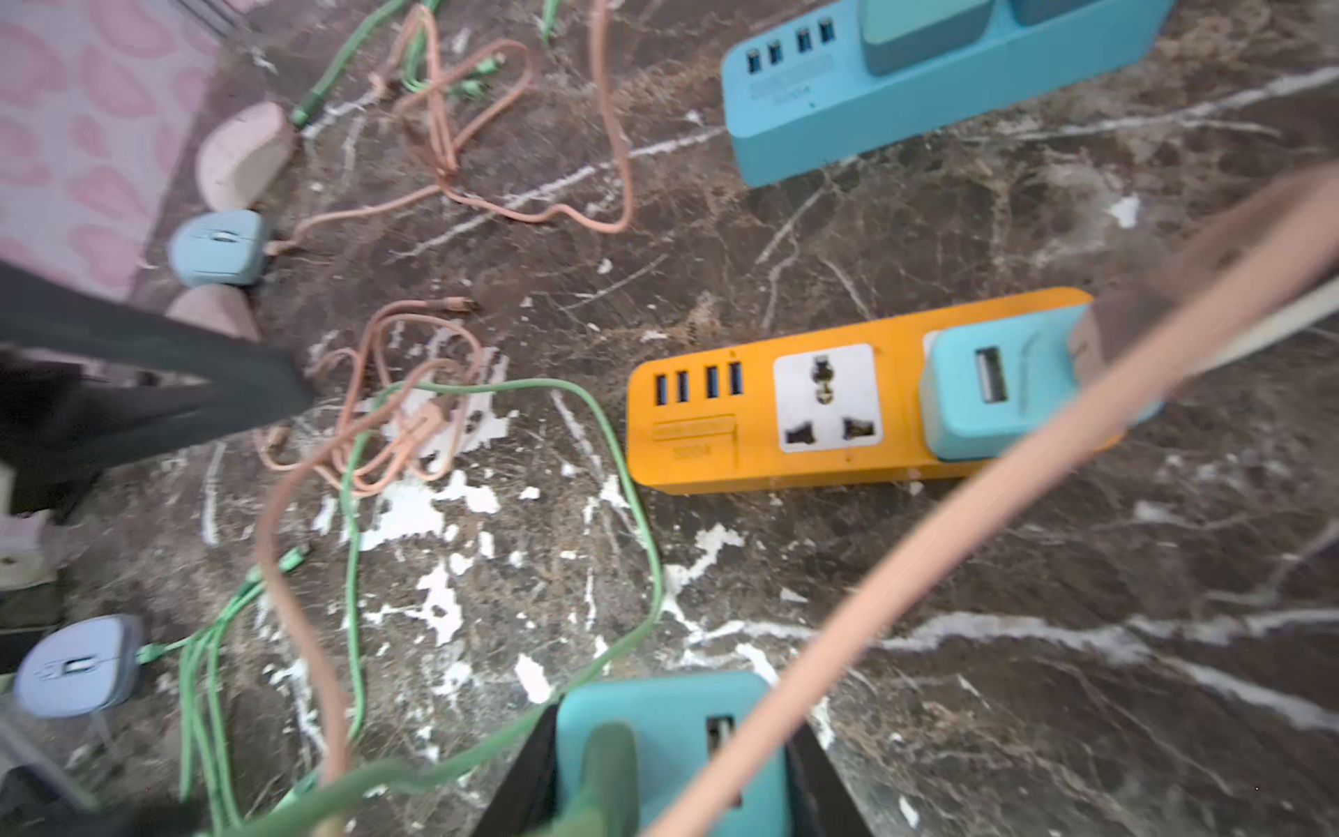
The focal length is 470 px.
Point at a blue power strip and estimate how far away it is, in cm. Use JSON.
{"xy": [811, 111], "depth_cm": 19.4}
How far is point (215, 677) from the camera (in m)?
0.303
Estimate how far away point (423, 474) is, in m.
0.273
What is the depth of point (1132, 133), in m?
0.175
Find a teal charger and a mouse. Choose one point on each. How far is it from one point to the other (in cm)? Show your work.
Teal charger: at (685, 713), depth ≈ 8.1 cm
Mouse: at (244, 155), depth ≈ 40.4 cm
Gap across the image ≈ 45.0 cm
Depth gap = 40.4 - 8.1 = 32.3 cm
Total distance = √(gap across the image² + depth gap²) = √(45.0² + 32.3²) = 55.4 cm
